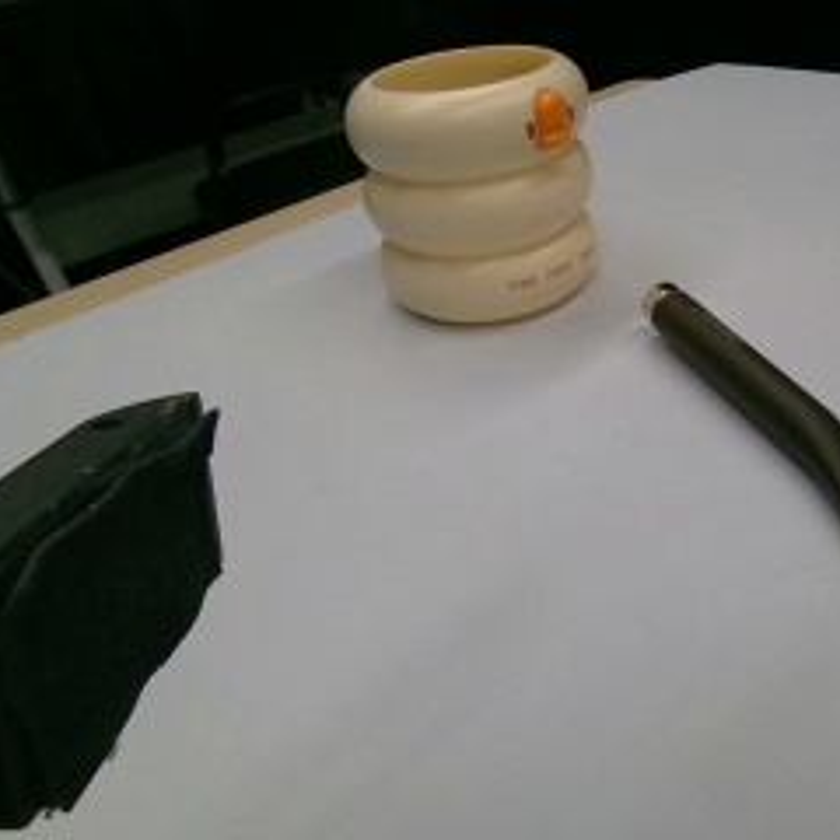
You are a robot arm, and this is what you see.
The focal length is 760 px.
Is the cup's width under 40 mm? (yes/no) no
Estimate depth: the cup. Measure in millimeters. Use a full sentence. The cup appears at a camera distance of 286 mm.
